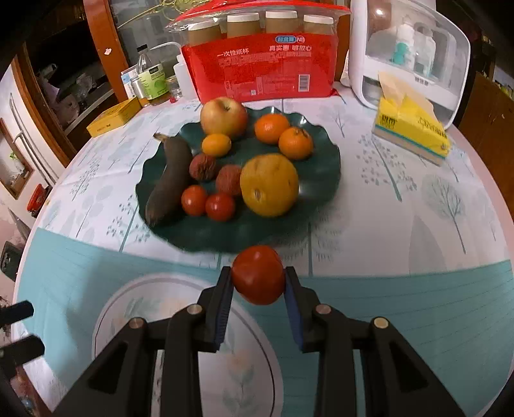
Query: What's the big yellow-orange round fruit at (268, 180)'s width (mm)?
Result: 50 mm.
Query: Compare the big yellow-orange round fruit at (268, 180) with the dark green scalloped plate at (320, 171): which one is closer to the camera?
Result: The big yellow-orange round fruit.
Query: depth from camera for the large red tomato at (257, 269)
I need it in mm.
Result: 105 mm.
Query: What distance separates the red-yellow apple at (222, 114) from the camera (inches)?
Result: 8.6 in.
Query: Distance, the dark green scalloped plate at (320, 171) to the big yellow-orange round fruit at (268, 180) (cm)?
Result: 7.7 cm.
